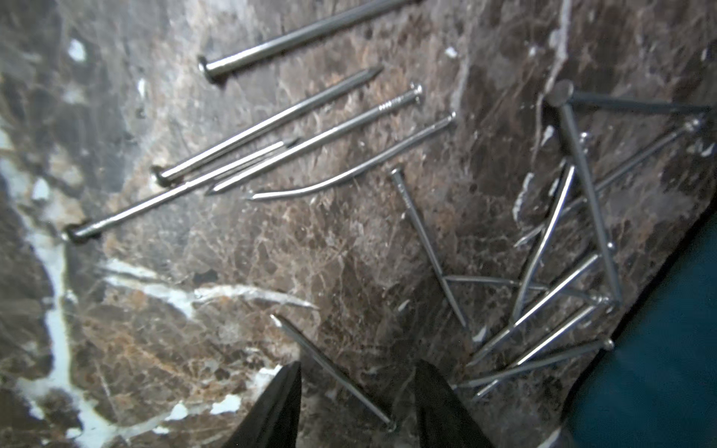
Question: how far from the single nail at 334,370 are the gripper tips right now
Answer: 0.6 inches

